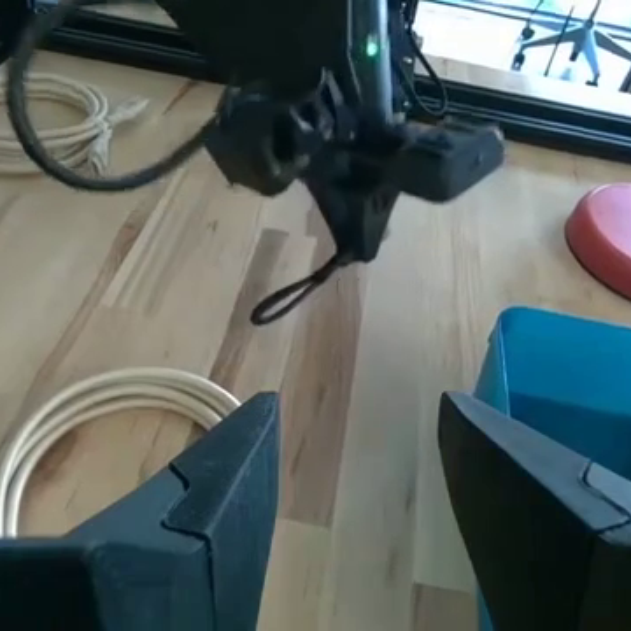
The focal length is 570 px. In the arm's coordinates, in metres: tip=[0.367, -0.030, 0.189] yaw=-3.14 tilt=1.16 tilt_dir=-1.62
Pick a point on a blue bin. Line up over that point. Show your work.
Blue bin: at (596, 382)
Spot straight below the gripper: below the image
Gap right in the image ≈ 0.190 m
Gap up in the image ≈ 0.161 m
Image right, in the arm's axes = (cos(yaw), sin(yaw)) = (cos(-3.14), sin(-3.14)) = (-1.000, -0.002)
Image up, in the arm's axes = (-sin(yaw), cos(yaw)) = (0.002, -1.000)
Move = gap right × image right + gap up × image up = 0.190 × (-1.000, -0.002) + 0.161 × (0.002, -1.000) = (-0.190, -0.161) m
New position = tip + move = (0.367, -0.030) + (-0.190, -0.161) = (0.177, -0.191) m
Distance to move = √((-0.190)² + (-0.161)²) = 0.249 m
Lined up before the move (within 0.02 m)? 0.249 ≥ 0.02, so no
